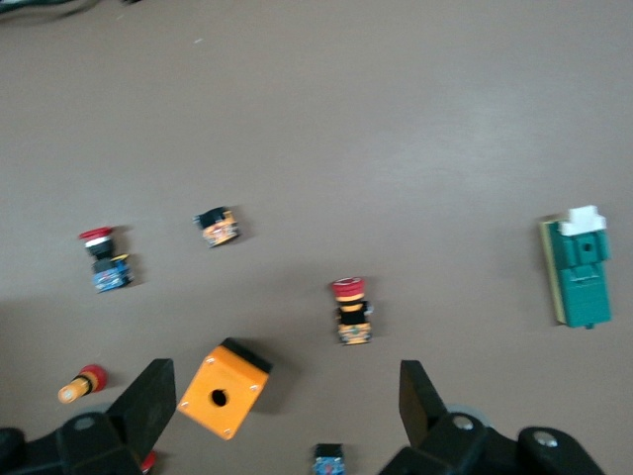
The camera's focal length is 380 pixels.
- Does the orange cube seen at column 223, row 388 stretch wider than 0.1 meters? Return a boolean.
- False
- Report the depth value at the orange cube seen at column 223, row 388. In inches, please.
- About 17.1 inches.
